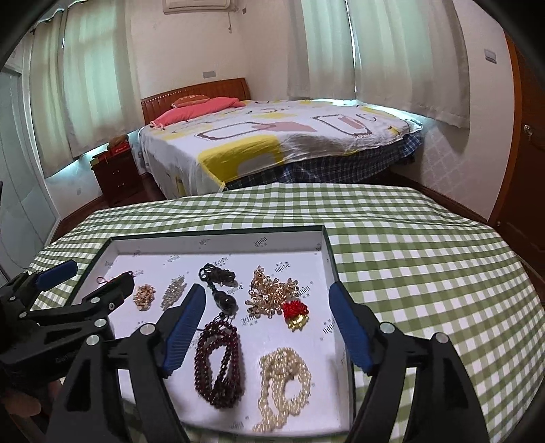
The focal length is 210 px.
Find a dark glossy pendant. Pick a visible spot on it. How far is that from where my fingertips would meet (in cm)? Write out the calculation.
Where the fingertips would meet: pixel (268, 291), depth ≈ 12.9 cm
Dark glossy pendant: pixel (226, 302), depth ≈ 19.7 cm
Ahead = object depth - fingertip depth = 19.7 - 12.9 = 6.8 cm
Right of the fingertips ≈ -4.2 cm
Down from the fingertips ≈ 3.1 cm
Total distance = √(ahead² + right² + down²) = √(6.8² + (-4.2)² + 3.1²) = 8.6 cm
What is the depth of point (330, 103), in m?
1.370
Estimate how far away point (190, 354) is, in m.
0.163
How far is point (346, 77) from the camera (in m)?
1.192
